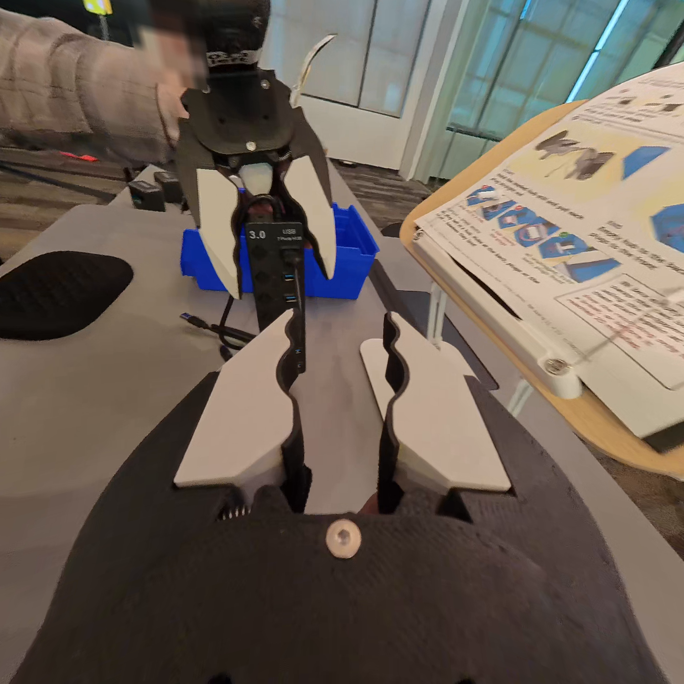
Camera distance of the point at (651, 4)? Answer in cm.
About 387.4cm from the camera.

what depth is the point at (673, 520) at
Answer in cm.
About 113.9cm.

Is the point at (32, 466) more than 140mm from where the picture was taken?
yes

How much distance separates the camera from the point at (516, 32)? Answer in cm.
That's 390.2cm.

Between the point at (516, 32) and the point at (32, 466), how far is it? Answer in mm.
6240mm or so.

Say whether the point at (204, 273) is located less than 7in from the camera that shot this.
no

